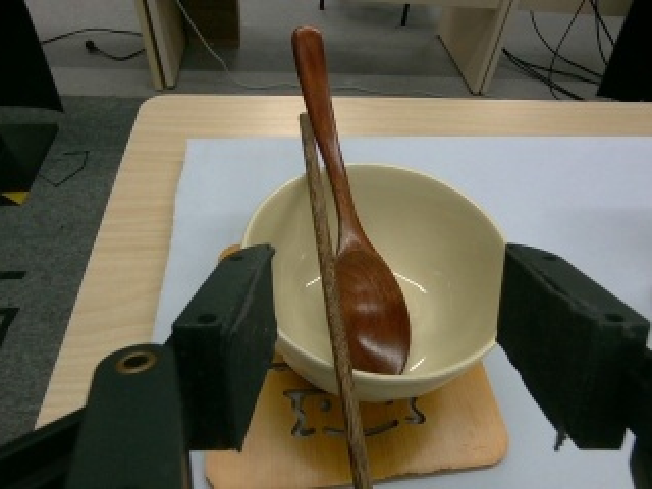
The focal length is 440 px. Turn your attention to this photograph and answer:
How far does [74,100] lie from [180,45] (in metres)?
0.451

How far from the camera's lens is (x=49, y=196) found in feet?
4.009

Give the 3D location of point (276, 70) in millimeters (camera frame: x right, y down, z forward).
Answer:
(-196, -695, 1768)

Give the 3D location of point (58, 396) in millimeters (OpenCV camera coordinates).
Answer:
(-138, 79, 234)

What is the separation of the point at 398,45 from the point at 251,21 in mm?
689

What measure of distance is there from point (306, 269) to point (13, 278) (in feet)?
3.514

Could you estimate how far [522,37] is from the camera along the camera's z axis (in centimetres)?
212.6

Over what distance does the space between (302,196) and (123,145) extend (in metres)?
1.340

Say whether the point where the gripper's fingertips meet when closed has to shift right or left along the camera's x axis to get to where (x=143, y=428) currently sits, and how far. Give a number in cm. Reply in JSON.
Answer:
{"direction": "left", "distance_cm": 3.9}

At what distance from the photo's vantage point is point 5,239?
3.662ft

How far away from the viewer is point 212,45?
1.859 metres

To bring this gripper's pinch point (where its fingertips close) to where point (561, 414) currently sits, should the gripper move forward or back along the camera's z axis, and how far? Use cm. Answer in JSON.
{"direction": "back", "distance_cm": 3.6}

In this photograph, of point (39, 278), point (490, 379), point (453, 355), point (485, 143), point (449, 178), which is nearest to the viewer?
point (453, 355)

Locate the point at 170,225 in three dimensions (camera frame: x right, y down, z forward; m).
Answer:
(-0.109, -0.014, 0.315)

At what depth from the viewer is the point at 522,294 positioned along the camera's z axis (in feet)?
0.291

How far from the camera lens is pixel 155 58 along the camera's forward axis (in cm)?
154.5

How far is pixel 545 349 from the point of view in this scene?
0.081 m

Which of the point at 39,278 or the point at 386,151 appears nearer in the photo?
the point at 386,151

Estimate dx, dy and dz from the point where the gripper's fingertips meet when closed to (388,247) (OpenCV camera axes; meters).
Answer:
(0.019, -0.005, 0.137)

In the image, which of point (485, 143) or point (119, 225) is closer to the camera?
point (119, 225)

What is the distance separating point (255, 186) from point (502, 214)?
180 millimetres

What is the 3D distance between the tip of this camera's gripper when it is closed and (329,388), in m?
0.086

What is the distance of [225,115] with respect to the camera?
0.410 metres

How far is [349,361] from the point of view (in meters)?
0.150

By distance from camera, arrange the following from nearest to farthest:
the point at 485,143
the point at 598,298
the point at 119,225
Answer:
the point at 598,298
the point at 119,225
the point at 485,143

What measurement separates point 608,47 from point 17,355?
8.286 feet

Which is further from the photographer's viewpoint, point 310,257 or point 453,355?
point 310,257
